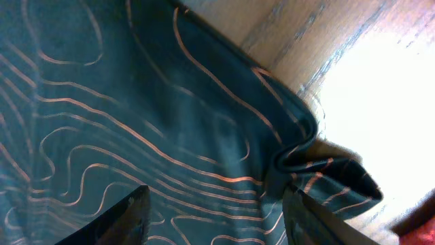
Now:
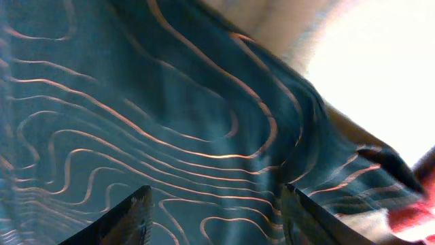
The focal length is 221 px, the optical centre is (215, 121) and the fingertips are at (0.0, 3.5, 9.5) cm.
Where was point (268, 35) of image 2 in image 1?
[286, 69]
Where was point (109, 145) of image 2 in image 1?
[125, 162]
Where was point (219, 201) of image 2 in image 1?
[230, 221]
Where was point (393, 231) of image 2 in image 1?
out of view
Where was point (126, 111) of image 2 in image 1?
[144, 131]
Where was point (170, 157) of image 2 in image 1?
[185, 177]
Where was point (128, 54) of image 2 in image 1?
[150, 79]
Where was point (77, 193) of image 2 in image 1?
[89, 205]
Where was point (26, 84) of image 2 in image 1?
[51, 103]
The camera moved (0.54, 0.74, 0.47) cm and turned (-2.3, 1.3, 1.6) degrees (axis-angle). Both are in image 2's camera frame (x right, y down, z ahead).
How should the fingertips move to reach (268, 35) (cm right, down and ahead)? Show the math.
In image 1: (286, 69)
Lens distortion: small
Corrected for the turn = (286, 69) rotated by (2.3, -1.3, -1.6) degrees = (280, 58)
Parallax in y = 58 − 35 = 23 px
Pixels from centre = 58 − 121 = -63 px
Depth = (focal length × move down − pixels from centre × move ahead) / parallax = (221 × 0.74 − (-63) × 0.47) / 23 = (163.54 − (-29.61)) / 23 = 193.15 / 23 = 8.4 cm
Right of the camera = (x − centre x) × depth / focal length = (268 − 215) × 8.4 / 221 = 2.0 cm
Down from the camera = (y − centre y) × depth / focal length = (35 − 121) × 8.4 / 221 = -3.3 cm
Offset = (right, down, depth) − fingertips = (2.0, -3.3, 8.4) − (0.0, 3.5, 9.5) = (2.0, -6.8, -1.1) cm
Is that point where the fingertips would close? no
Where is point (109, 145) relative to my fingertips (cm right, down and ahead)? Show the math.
In image 1: (125, 162)
Lens distortion: small
Corrected for the turn = (125, 162) rotated by (2.3, -1.3, -1.6) degrees = (121, 156)
Parallax in x = 121 − 109 = 12 px
Pixels from centre = 121 − 215 = -94 px
Depth = (focal length × move right − pixels from centre × move ahead) / parallax = (221 × 0.54 − (-94) × 0.47) / 12 = (119.34 − (-44.18)) / 12 = 163.52 / 12 = 13.6 cm
Right of the camera = (x − centre x) × depth / focal length = (109 − 215) × 13.6 / 221 = -6.5 cm
Down from the camera = (y − centre y) × depth / focal length = (145 − 121) × 13.6 / 221 = 1.5 cm
Offset = (right, down, depth) − fingertips = (-6.5, 1.5, 13.6) − (0.0, 3.5, 9.5) = (-6.5, -2.0, 4.1) cm
Is that point where the fingertips would close? no
